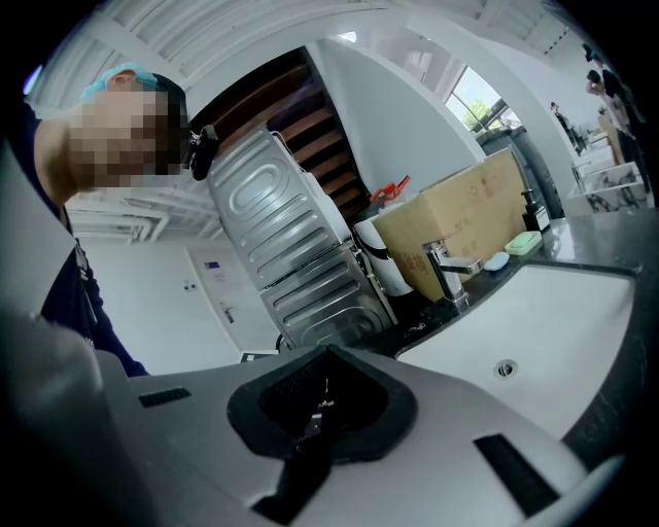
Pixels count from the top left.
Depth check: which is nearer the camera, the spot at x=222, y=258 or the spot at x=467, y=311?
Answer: the spot at x=467, y=311
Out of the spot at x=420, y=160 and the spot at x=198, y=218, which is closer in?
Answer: the spot at x=420, y=160
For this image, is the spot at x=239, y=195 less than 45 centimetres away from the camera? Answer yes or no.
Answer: no
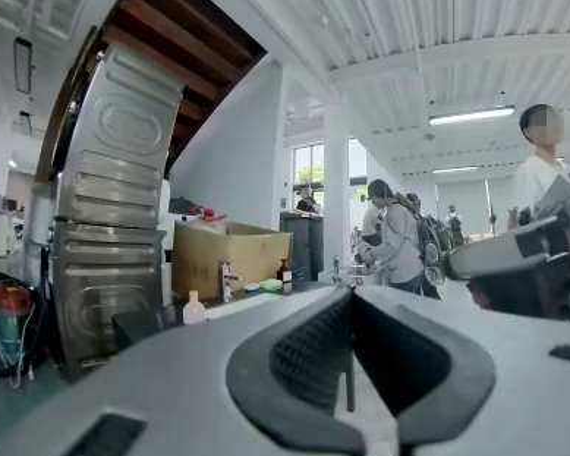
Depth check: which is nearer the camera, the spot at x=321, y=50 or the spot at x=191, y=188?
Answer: the spot at x=321, y=50
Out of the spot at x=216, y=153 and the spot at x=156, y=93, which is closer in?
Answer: the spot at x=156, y=93
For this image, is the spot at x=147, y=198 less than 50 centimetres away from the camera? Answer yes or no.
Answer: no
